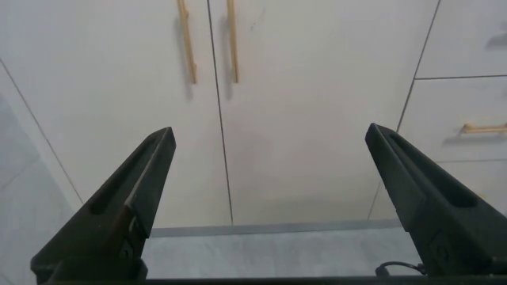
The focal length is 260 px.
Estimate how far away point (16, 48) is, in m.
0.463
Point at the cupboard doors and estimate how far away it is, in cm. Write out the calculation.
Position in the image: (158, 119)
Endpoints: (33, 115), (218, 109)
Size in pixels = sqrt((218 - 33)**2 + (115 - 109)**2) = 185 px
Physical size ~ 38.7 cm
Distance = focal length * physical size / size in pixels = 260 * 38.7 / 185 = 54.4 cm
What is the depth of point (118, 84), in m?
0.503
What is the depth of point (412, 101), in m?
0.548
